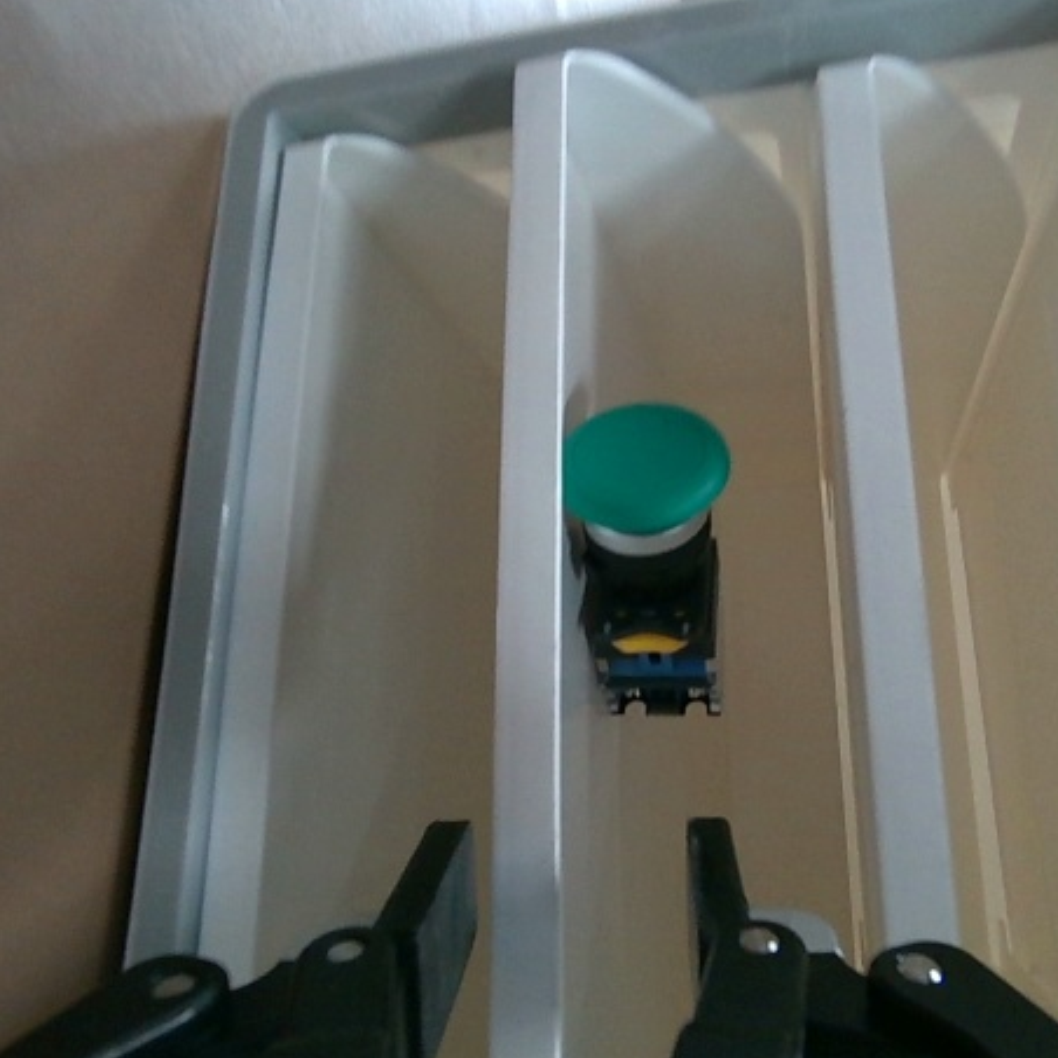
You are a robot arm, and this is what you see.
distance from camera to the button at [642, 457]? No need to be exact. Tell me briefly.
About 192 mm from the camera.
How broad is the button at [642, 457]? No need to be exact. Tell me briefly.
Probably around 34 mm.
